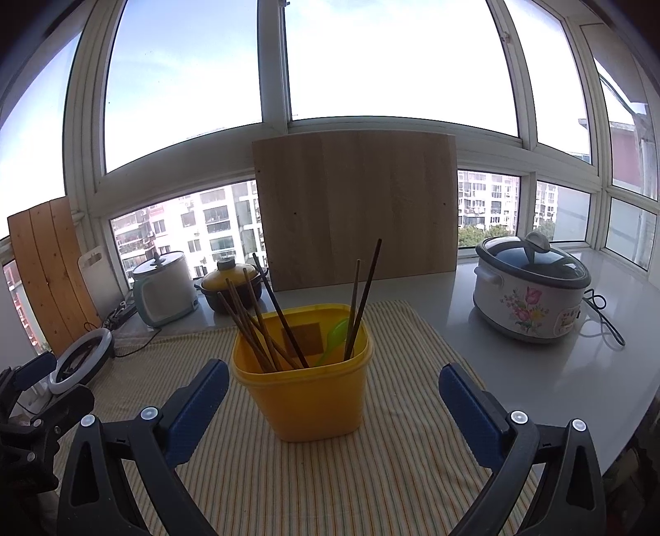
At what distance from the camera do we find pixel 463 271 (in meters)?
0.714

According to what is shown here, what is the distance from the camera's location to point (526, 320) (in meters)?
0.352

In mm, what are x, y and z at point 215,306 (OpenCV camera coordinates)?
(-288, 55, 583)

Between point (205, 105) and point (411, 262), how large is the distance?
0.759 metres

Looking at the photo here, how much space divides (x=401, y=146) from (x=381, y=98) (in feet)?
0.684

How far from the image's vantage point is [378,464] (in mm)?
238

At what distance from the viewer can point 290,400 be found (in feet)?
0.737

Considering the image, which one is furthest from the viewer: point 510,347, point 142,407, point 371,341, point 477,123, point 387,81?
point 477,123

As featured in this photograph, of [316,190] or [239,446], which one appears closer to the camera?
[239,446]

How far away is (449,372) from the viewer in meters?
0.092

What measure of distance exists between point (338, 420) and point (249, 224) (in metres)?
0.628

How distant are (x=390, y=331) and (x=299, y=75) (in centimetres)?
73.5

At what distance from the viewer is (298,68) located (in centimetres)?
53.4

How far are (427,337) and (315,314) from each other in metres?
0.252

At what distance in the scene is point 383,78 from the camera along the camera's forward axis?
1.893 ft

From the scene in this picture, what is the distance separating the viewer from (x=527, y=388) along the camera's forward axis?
292mm

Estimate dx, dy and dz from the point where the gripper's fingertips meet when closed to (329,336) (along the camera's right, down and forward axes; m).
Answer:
(-0.004, 0.026, 0.177)

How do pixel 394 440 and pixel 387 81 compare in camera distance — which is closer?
pixel 394 440

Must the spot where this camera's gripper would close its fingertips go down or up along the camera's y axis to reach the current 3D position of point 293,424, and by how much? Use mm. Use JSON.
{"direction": "down", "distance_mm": 121}

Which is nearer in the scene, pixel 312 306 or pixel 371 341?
pixel 371 341

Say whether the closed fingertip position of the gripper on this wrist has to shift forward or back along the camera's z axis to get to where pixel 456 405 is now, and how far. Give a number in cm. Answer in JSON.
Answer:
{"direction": "back", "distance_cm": 4.6}

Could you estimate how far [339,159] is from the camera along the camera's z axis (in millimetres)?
581

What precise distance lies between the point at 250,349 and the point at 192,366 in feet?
0.770

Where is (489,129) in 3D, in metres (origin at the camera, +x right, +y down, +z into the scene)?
(0.586, -0.580, 0.672)

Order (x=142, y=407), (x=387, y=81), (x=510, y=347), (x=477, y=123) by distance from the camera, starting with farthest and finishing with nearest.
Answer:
(x=477, y=123)
(x=387, y=81)
(x=510, y=347)
(x=142, y=407)

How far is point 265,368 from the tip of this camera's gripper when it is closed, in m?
0.168

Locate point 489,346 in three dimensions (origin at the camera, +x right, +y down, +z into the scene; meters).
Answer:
(0.296, 0.116, 0.398)
